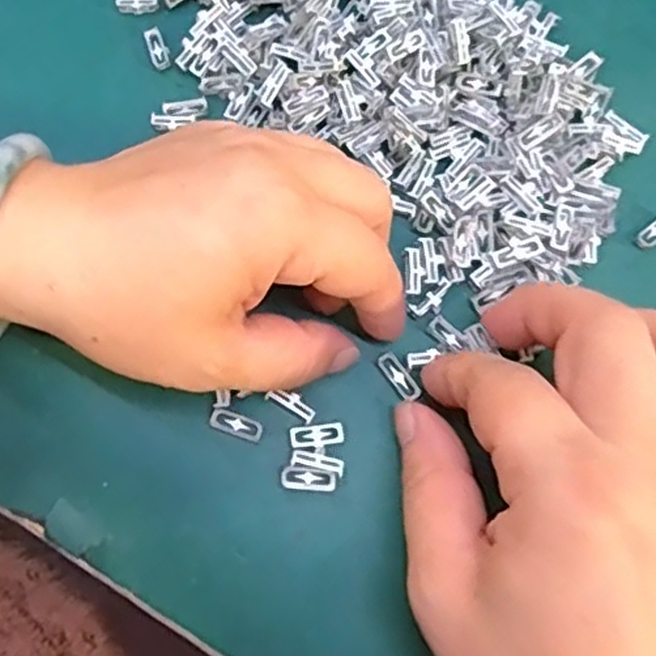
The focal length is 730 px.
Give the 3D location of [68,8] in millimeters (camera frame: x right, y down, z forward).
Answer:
(-103, -126, 264)

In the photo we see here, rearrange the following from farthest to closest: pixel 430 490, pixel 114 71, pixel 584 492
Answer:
pixel 114 71 → pixel 430 490 → pixel 584 492

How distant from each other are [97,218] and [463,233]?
12.7 cm

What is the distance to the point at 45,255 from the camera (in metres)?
0.184

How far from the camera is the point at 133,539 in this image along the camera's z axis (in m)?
0.232

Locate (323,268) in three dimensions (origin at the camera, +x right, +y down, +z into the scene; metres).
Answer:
(-0.002, -0.017, 0.199)

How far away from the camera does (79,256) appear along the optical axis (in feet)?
0.604

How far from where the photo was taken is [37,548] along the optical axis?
259 millimetres

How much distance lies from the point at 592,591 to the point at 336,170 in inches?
4.66

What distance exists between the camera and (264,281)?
0.637 feet

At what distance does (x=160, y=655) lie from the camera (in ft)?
0.926

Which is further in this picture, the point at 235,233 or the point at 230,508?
the point at 230,508

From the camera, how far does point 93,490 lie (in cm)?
23.4

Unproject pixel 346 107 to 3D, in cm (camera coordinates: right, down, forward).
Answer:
(0.6, -7.9, 25.5)

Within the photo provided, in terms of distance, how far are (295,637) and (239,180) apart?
0.450 feet

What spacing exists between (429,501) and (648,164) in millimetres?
149

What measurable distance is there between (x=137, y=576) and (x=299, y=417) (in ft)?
0.224

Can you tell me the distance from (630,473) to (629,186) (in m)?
0.126

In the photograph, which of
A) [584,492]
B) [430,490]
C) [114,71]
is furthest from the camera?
[114,71]

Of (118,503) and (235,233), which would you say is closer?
(235,233)

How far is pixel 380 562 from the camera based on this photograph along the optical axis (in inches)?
9.43

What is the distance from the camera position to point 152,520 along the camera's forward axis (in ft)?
0.768

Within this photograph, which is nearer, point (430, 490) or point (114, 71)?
point (430, 490)
